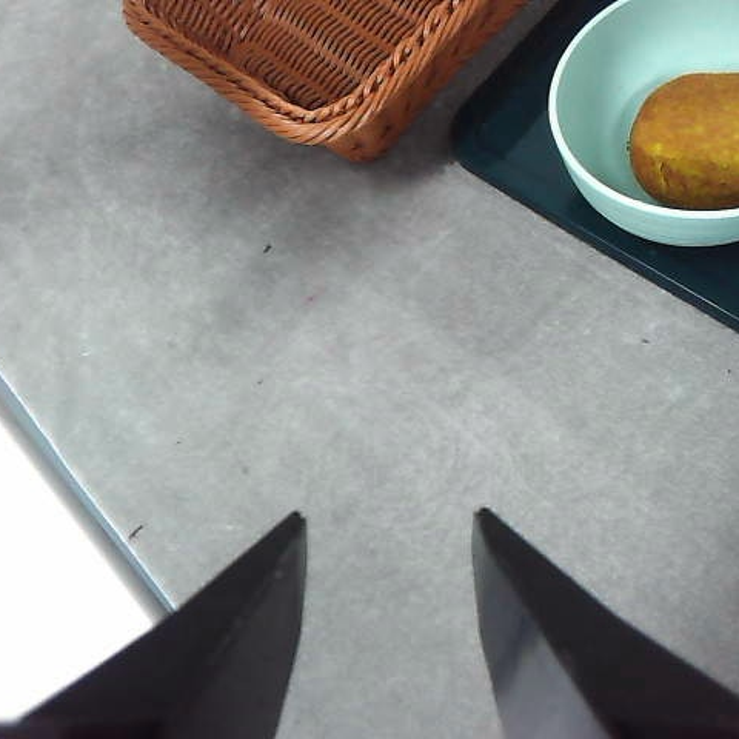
### Work out where to send the fingers, relative to themselves, to reach the golden oval fruit at (722,140). Report lengths in inches.
5 inches right, 2 inches up, 7 inches forward

### Please give the horizontal and the vertical move that line up the jaws with the mint-teal bowl at (584,93). Report lengths in inches.
3 inches right, 3 inches up

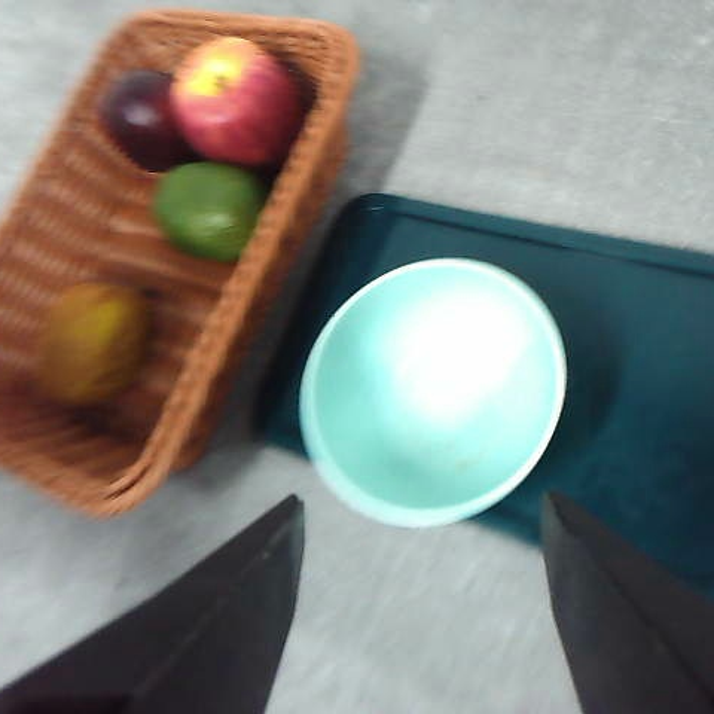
### Please give the horizontal and the vertical move that line up the jaws with the dark purple fruit at (142,121). Report lengths in inches.
6 inches left, 2 inches up

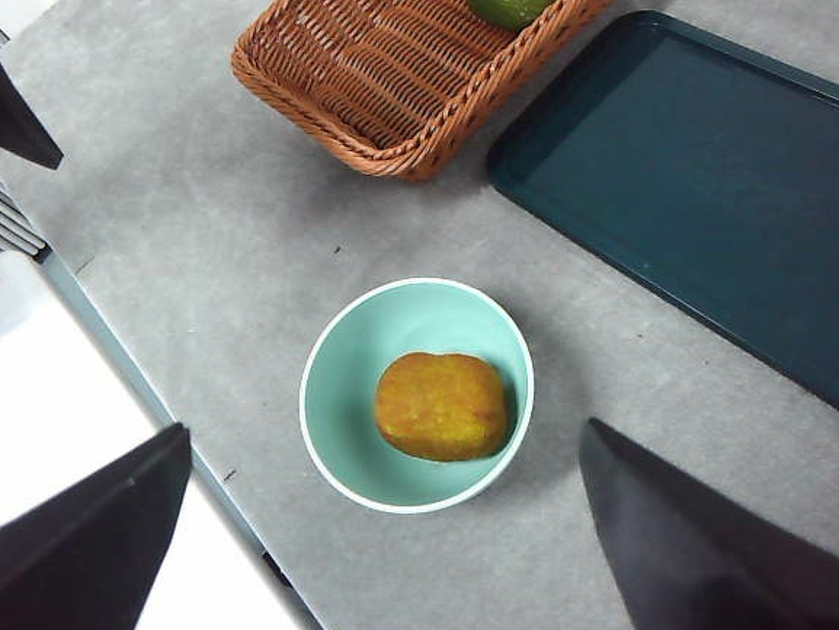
### Please give the horizontal and the vertical move that line up the jaws with the brown wicker basket at (374,53). Report lengths in inches.
0 inches left, 2 inches up

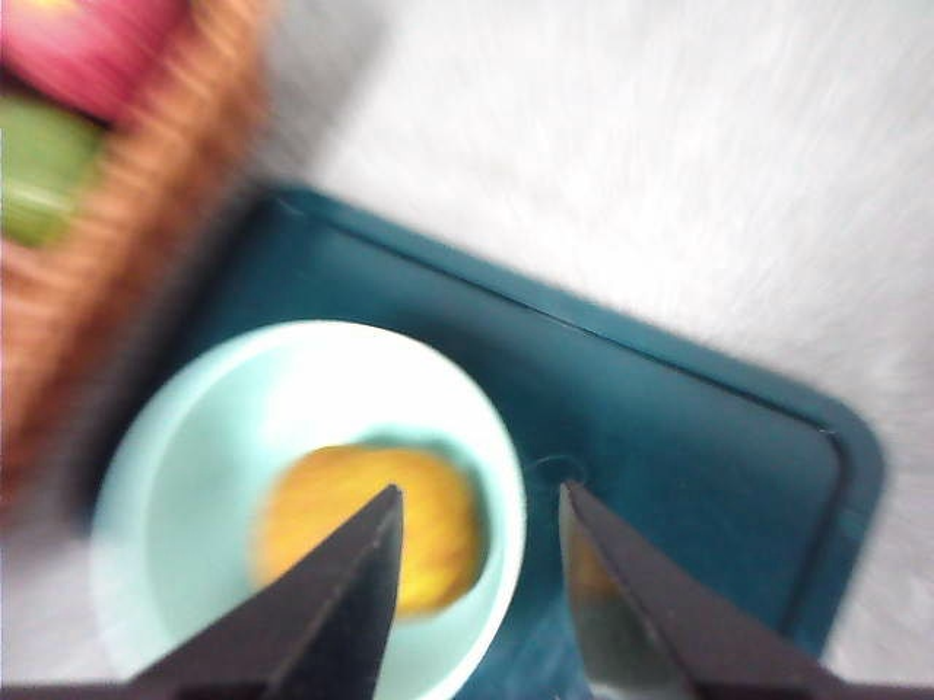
### Please give the horizontal and the vertical move that line up the jaws with the golden oval fruit at (423,511). Report lengths in inches.
1 inch left, 2 inches down

